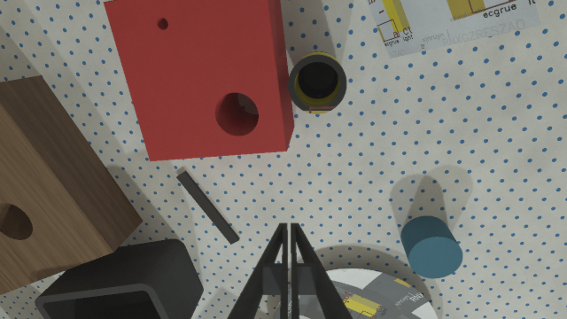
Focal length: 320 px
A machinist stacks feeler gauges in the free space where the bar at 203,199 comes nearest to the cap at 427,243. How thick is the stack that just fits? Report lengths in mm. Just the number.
152
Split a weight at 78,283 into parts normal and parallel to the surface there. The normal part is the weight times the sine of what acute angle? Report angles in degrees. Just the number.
0
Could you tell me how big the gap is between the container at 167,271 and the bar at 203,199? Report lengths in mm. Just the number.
45
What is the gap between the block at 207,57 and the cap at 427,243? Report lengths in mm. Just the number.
134
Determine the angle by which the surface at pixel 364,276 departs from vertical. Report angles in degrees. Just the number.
70
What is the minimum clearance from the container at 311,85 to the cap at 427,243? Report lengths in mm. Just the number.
136
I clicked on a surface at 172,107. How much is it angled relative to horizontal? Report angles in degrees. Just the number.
0
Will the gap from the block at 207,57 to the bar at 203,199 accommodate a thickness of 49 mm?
No.
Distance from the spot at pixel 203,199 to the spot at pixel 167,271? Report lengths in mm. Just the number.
72
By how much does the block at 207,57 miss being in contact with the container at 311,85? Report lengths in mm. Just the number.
6
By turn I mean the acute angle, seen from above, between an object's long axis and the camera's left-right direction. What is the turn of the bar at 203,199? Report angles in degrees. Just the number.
56
